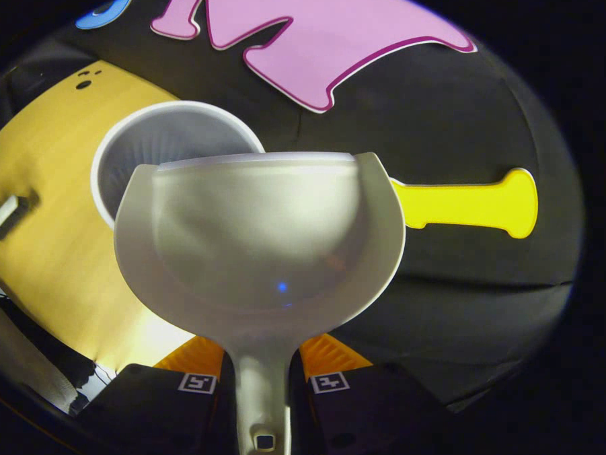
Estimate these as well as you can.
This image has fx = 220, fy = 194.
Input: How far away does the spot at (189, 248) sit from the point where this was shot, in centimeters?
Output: 15.4 centimeters
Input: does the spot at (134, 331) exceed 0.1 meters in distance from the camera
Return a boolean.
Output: True
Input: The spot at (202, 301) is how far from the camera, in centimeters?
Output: 13.7 centimeters
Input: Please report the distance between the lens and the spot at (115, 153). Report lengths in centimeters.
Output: 17.2 centimeters
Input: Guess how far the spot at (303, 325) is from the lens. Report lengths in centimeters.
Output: 12.2 centimeters
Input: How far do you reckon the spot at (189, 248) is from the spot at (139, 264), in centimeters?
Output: 4.5 centimeters
